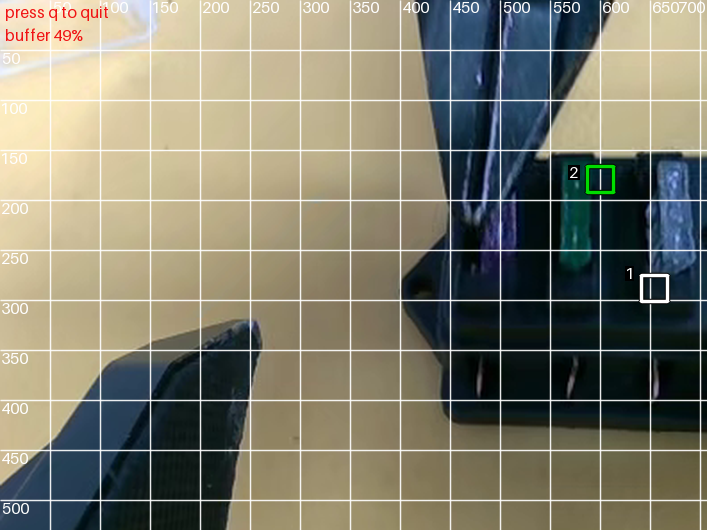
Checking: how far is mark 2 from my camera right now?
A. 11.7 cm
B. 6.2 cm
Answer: A.
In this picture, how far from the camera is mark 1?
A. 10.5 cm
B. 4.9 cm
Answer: A.
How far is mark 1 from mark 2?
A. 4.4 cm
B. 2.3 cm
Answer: B.
